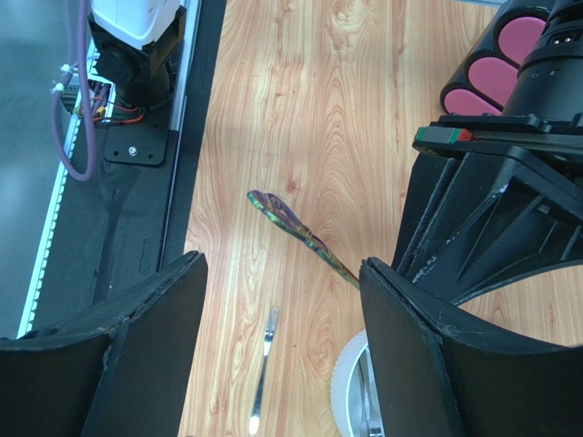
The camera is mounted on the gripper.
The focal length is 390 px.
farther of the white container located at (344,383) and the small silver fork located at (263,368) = The small silver fork.
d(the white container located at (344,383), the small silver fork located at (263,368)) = 4.3 in.
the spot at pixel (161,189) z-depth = 18.2 in.
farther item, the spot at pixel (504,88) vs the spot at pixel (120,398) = The spot at pixel (504,88).
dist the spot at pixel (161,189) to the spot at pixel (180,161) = 1.7 in.
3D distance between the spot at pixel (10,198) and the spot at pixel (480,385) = 20.1 in.
